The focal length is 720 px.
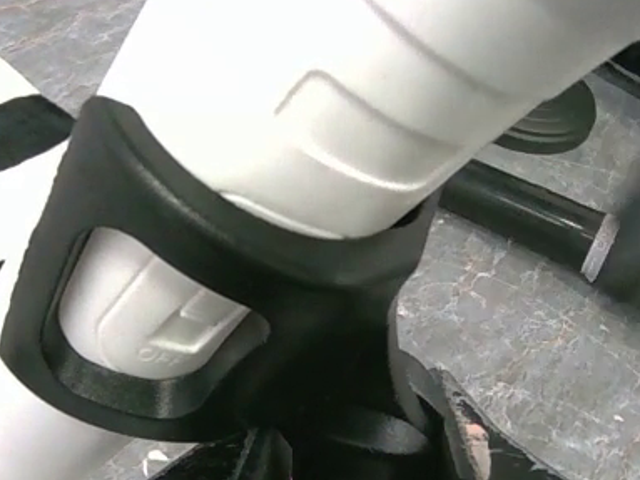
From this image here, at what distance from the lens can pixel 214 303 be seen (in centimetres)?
8.2

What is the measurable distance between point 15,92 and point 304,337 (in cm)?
39.2

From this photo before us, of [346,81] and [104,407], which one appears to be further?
[104,407]

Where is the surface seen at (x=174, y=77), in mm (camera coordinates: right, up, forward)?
(-14, 15, 72)

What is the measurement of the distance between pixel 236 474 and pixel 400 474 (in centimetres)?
2.5

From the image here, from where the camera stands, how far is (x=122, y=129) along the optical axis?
0.073 metres

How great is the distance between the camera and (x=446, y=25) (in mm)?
61

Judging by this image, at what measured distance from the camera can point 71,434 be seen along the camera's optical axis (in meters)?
0.104

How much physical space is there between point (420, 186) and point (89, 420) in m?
0.053

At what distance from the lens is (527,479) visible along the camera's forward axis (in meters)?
0.088

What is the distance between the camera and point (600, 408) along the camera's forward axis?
34.7 cm

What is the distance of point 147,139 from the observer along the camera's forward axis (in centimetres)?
7.3

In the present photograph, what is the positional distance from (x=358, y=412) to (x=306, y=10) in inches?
2.29

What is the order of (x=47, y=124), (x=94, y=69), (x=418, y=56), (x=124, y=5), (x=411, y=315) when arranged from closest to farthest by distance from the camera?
(x=418, y=56) → (x=411, y=315) → (x=47, y=124) → (x=94, y=69) → (x=124, y=5)

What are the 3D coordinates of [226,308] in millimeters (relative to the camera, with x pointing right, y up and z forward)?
(-10, -8, 83)

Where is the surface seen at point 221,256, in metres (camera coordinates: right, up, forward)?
(-0.010, -0.002, 0.072)

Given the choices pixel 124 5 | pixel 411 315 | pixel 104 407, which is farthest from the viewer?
pixel 124 5

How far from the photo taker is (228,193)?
73 mm

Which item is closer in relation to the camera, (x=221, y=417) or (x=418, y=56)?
(x=418, y=56)

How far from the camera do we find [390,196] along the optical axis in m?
0.074

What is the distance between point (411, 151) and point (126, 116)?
0.093ft

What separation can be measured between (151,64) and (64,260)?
24 mm

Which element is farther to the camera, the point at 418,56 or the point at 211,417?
the point at 211,417
